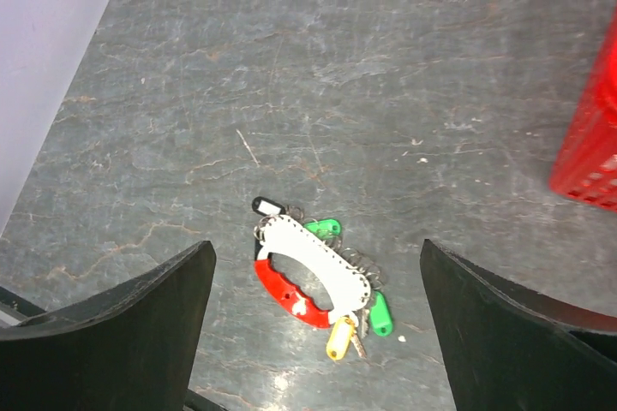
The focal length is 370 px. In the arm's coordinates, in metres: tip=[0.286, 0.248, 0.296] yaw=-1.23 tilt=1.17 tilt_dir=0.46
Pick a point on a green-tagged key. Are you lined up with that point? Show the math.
Green-tagged key: pixel (380, 316)
Going straight down, the gripper lands at: (388, 286)
Error right in the image ≈ -0.010 m
Error up in the image ≈ -0.031 m
Image right, in the arm's axes = (cos(yaw), sin(yaw)) = (cos(-1.23), sin(-1.23)) = (0.334, -0.942)
Image up, in the arm's axes = (-sin(yaw), cos(yaw)) = (0.942, 0.334)
Move = error right × image right + error up × image up = -0.010 × (0.334, -0.942) + (-0.031) × (0.942, 0.334) = (-0.033, -0.001) m
Target = tip + move = (0.286, 0.248) + (-0.033, -0.001) = (0.253, 0.247) m
Distance to move = √((-0.033)² + (-0.001)²) = 0.033 m
Lined up (within 0.02 m)? 0.033 ≥ 0.02, so no
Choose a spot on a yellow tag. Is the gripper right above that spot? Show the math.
Yellow tag: pixel (344, 329)
Going straight down, the gripper lands at: (388, 286)
Error right in the image ≈ -0.051 m
Error up in the image ≈ -0.046 m
Image right, in the arm's axes = (cos(yaw), sin(yaw)) = (cos(-1.23), sin(-1.23)) = (0.334, -0.942)
Image up, in the arm's axes = (-sin(yaw), cos(yaw)) = (0.942, 0.334)
Move = error right × image right + error up × image up = -0.051 × (0.334, -0.942) + (-0.046) × (0.942, 0.334) = (-0.060, 0.033) m
Target = tip + move = (0.286, 0.248) + (-0.060, 0.033) = (0.226, 0.281) m
Distance to move = √((-0.060)² + 0.033²) = 0.068 m
Lined up (within 0.02 m)? 0.068 ≥ 0.02, so no
